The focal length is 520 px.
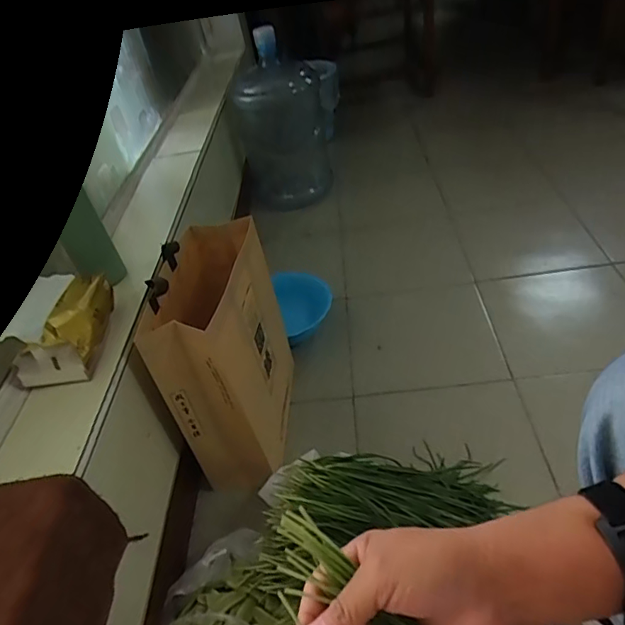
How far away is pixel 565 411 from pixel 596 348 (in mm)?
347

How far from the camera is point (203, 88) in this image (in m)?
1.669

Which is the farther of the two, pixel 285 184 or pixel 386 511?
pixel 285 184

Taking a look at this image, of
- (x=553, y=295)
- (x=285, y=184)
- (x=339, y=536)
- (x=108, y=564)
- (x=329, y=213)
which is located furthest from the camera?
(x=285, y=184)

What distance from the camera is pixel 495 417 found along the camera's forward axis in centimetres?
92.4

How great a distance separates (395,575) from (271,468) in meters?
0.583

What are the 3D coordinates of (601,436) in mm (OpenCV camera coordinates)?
(211, 90, 377)

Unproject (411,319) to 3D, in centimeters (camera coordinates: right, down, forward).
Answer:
(22.3, 1.5, 116.7)

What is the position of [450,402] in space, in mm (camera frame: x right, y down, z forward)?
(254, 165, 953)

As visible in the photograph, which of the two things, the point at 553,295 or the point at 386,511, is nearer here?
the point at 386,511

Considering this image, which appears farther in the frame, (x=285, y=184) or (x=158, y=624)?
(x=285, y=184)

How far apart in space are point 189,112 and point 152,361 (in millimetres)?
1128

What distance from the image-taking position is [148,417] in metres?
0.752

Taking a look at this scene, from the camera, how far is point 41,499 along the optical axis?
1.721ft

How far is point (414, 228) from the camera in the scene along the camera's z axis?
1.303 m

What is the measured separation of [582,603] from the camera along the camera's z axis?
10.68 inches

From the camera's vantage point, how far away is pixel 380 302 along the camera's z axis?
1177 mm

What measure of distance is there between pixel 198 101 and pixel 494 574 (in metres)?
1.642

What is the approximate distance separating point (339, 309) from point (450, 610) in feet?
3.022

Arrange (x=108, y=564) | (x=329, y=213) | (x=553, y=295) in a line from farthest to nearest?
(x=329, y=213) > (x=553, y=295) > (x=108, y=564)

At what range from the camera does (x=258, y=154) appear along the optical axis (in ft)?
5.186

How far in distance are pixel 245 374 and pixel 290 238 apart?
740mm

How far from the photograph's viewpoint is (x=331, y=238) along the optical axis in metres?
1.407
